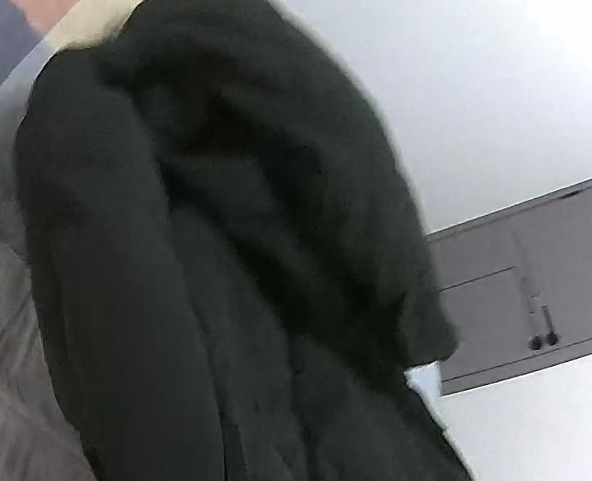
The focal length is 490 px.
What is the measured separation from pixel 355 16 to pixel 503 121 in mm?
775

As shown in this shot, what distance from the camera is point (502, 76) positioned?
6.226 feet

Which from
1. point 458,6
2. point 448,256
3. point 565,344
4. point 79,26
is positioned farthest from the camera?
point 448,256

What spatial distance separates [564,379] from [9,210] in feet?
5.638

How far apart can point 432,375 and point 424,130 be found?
130.3 centimetres

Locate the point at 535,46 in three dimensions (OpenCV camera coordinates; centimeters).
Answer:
(103.3, -83.2, 179.0)

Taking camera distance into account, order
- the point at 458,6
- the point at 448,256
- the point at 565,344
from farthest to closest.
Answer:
the point at 448,256 > the point at 458,6 > the point at 565,344

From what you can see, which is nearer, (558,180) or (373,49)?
(373,49)

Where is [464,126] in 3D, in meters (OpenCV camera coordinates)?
(0.758, -0.515, 2.065)

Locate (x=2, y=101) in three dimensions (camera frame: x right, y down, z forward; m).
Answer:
(-0.181, -0.096, 0.266)

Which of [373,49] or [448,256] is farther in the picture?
[448,256]

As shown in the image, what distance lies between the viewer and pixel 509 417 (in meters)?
1.484

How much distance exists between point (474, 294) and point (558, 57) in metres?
1.093

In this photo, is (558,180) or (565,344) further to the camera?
(558,180)

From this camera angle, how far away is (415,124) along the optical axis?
82.09 inches

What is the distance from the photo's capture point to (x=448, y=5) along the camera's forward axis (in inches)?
68.85

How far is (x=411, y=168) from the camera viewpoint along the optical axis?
2220mm

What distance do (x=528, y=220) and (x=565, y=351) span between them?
2.511ft

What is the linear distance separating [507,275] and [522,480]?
35.76 inches

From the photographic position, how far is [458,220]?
2359mm

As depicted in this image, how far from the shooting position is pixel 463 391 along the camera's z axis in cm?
166.8

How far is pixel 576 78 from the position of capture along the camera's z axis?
183.3cm

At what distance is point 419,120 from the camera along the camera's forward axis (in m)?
2.076
